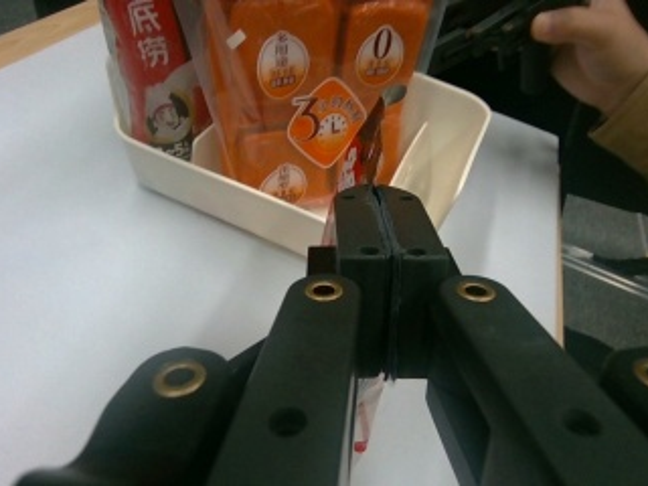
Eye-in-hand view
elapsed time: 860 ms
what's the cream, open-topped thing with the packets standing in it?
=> a storage bin or tray
Do you think point <470, 221> or the cream bin at pixel <219, 199> is closer to the camera?
=> The cream bin at pixel <219, 199>
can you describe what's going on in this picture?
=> a black gripper with its jaws closed together is reaching over a pale tabletop towards an open container of packaged goods. a person's hand holding some dark equipment shows at the top right, with a grey floor beyond the table.
How far is the big orange packet at pixel <320, 92> from me, looking through this camera?
=> Approx. 271 mm
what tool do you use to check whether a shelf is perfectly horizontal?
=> a spirit level
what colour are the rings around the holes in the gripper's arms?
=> they're a brassy gold colour.
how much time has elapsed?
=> 860 ms
Which is the closer of the two, point <215, 73> or point <403, 67>?
=> Point <215, 73>
